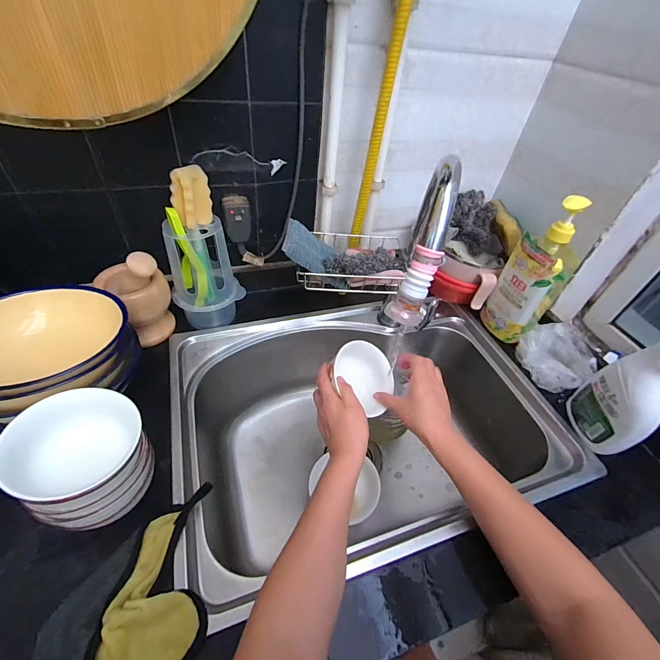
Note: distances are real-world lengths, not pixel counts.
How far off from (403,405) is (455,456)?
9.2cm

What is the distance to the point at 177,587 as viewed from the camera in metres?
0.351

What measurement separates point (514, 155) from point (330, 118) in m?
0.412

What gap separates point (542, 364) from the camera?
618mm

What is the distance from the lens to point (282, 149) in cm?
54.4

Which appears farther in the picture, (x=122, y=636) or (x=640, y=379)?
(x=640, y=379)

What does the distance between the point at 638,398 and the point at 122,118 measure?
710 mm

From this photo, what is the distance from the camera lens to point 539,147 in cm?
63.5

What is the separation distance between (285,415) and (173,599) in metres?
0.400

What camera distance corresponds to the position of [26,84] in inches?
12.02

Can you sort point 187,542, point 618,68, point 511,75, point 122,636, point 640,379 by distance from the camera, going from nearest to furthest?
1. point 122,636
2. point 187,542
3. point 640,379
4. point 618,68
5. point 511,75

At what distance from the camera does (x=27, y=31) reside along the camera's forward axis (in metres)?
0.287

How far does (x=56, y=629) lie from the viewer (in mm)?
316

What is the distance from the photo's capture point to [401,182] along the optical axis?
64.4 cm

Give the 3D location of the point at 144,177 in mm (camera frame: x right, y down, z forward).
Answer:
(-276, -227, 506)

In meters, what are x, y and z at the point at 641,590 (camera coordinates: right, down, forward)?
(0.522, 0.436, 0.568)

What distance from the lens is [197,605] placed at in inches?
13.31

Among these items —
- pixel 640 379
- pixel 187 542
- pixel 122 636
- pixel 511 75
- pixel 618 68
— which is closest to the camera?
pixel 122 636

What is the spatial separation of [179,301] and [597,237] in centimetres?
70.8

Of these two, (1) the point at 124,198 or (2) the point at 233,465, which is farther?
(2) the point at 233,465

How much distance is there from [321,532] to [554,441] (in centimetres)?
39.8

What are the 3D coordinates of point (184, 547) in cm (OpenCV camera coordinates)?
(-16.3, 24.2, 37.8)
